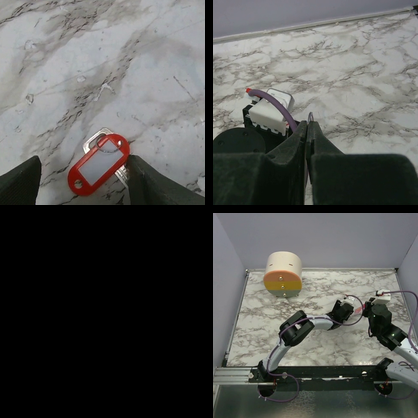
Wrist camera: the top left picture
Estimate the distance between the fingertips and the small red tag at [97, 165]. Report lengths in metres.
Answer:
0.010
